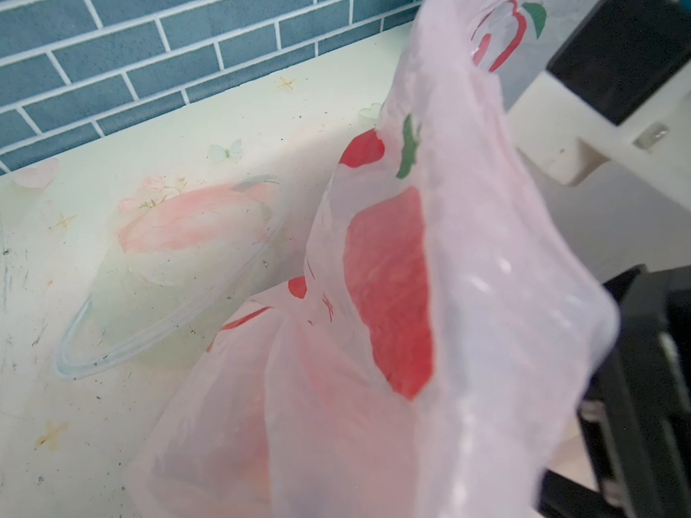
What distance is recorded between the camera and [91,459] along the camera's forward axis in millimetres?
232

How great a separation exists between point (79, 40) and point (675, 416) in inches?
21.63

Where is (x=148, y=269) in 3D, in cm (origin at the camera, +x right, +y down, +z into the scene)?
(-19.6, 1.1, 31.9)

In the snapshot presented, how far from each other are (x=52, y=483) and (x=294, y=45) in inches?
22.35

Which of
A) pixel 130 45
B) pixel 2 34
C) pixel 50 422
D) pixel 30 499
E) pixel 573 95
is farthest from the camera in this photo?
pixel 130 45

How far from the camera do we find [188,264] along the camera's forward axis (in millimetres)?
323

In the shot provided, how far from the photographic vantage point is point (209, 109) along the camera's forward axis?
17.73 inches

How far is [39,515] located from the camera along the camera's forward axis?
0.21 metres

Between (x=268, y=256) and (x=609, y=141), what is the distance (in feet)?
0.92

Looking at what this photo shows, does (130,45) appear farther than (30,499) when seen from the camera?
Yes

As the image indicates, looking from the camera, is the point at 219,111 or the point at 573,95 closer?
the point at 573,95

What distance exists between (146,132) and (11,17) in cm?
14.6

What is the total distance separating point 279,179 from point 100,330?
228 millimetres

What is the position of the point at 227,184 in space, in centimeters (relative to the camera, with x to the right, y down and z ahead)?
(-13.7, -7.8, 38.1)

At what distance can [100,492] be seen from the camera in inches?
8.69

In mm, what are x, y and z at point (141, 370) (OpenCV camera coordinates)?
(-174, 89, 267)

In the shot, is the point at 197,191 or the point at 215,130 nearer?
the point at 197,191

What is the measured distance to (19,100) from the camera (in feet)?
1.24

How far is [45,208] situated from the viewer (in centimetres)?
36.0

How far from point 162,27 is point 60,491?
1.538ft

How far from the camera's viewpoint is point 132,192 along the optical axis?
14.68 inches

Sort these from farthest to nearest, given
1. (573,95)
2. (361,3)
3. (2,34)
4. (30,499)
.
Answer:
(361,3) > (2,34) > (30,499) > (573,95)

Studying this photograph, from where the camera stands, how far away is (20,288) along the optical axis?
1.000 feet
